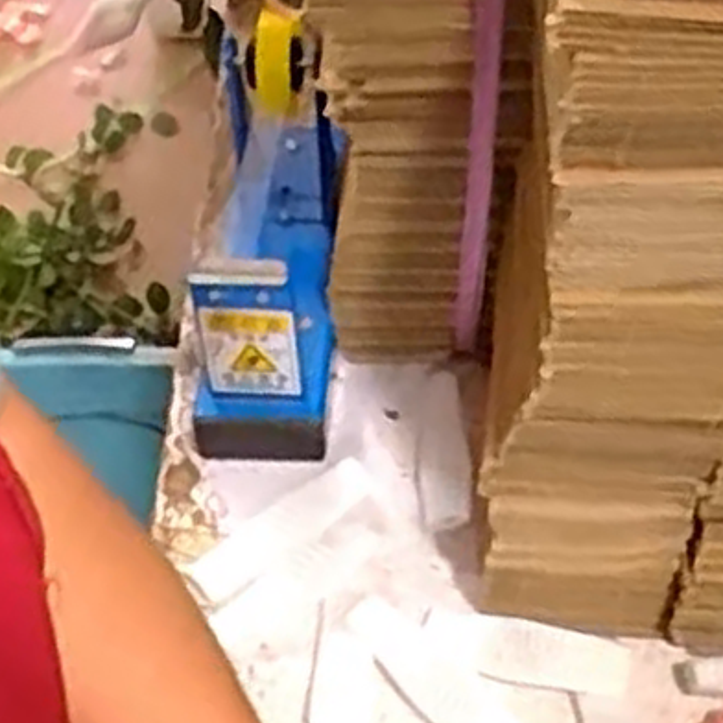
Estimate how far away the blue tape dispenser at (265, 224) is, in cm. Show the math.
Edge pixels: (251, 46), (233, 459)
Real size: about 19.9 cm
Size in the image = sqrt((251 - 233)^2 + (459 - 46)^2) = 413 px
Focal length: about 1290 px
Depth = focal length * real size / size in the image = 1290 * 19.9 / 413 = 62.2 cm
